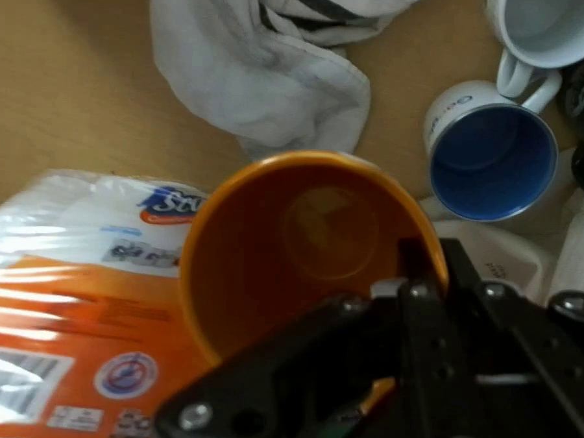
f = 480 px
(1) How far does the spot at (26, 287) lie from the point of view of this shot?
1. 0.353 m
2. 0.722 m
3. 1.476 m
Solution: 1. 0.353 m
(2) How far back from the lens is the spot at (417, 322)?
1. 0.068 m
2. 0.104 m
Solution: 2. 0.104 m
(3) The spot at (489, 212) or the spot at (24, 30): which one is nearer the camera?
1. the spot at (24, 30)
2. the spot at (489, 212)
Solution: 2. the spot at (489, 212)
(4) What distance separates the spot at (571, 287) from the camera?
1. 0.045 m
2. 0.363 m
3. 0.180 m
4. 0.090 m
Solution: 2. 0.363 m
